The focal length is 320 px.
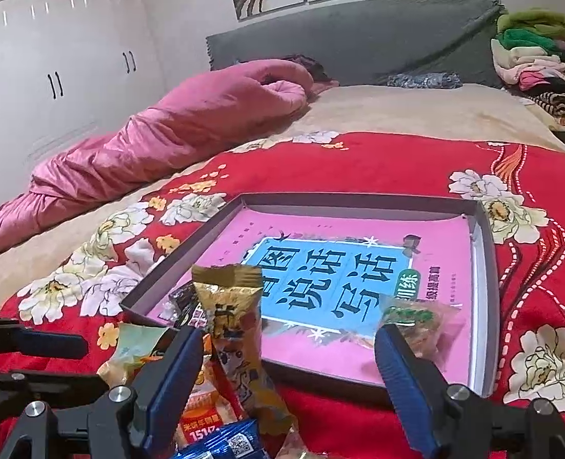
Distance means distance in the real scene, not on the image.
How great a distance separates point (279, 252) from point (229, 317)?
0.193 meters

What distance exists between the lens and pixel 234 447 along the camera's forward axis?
5.15 inches

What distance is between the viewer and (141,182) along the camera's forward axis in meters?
0.761

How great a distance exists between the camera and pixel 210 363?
0.594 ft

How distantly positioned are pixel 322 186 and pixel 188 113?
0.509 meters

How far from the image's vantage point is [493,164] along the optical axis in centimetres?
42.8

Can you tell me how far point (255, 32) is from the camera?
204.6 cm

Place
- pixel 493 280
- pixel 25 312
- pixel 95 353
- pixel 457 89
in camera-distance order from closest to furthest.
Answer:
pixel 493 280, pixel 95 353, pixel 25 312, pixel 457 89

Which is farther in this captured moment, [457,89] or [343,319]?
[457,89]

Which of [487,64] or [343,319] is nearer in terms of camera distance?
[343,319]

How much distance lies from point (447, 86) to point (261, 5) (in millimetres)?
1588

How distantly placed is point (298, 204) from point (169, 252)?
0.166 metres

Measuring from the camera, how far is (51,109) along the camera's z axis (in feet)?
5.850

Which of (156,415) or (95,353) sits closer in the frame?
(156,415)

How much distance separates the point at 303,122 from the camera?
3.151ft

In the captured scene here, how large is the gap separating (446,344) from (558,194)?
1.045 feet

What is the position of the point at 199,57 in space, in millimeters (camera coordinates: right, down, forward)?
(-743, -1534, 2433)

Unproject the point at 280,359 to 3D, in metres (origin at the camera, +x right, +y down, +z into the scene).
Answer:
(-0.002, 0.093, 0.211)

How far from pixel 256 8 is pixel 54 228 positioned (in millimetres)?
2268

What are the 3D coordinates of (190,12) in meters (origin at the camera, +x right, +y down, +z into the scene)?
(-0.828, -1.953, 2.234)

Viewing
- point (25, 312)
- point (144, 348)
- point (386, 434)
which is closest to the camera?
point (386, 434)

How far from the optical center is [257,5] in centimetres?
203.9

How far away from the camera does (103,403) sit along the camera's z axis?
0.215 feet
